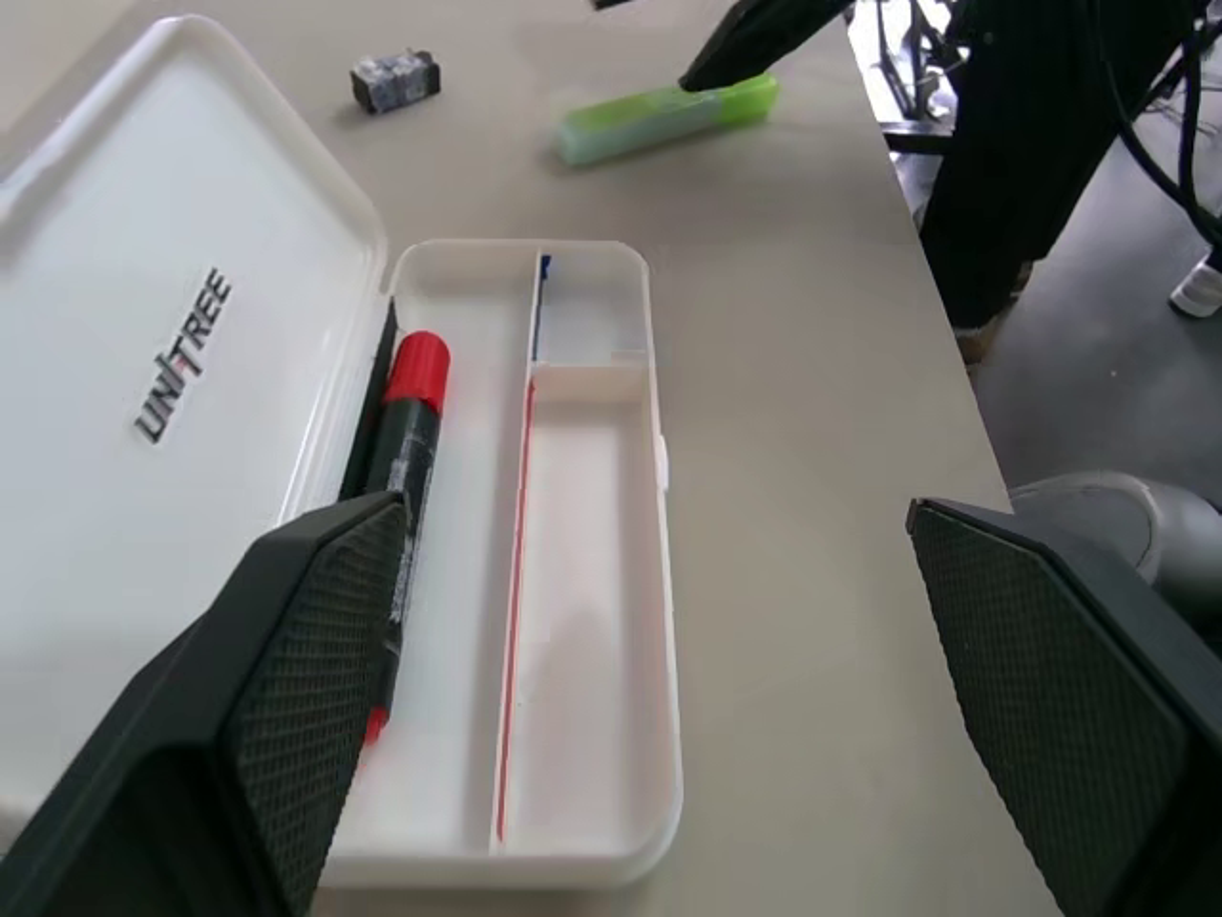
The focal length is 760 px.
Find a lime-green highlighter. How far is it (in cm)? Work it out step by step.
Position in the image: (600, 132)
Edge pixels: (661, 89), (674, 137)
Span in pixels = √((674 − 661)² + (137 − 89)²) = 50 px
Physical span ≈ 2.2 cm
Distance from the camera = focal length × physical span / span in pixels = 760 × 2.2 / 50 = 33.4 cm
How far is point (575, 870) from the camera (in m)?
0.147
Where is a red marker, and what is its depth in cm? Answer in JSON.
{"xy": [405, 447], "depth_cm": 19.9}
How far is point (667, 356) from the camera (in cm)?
24.9
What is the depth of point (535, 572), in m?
0.193
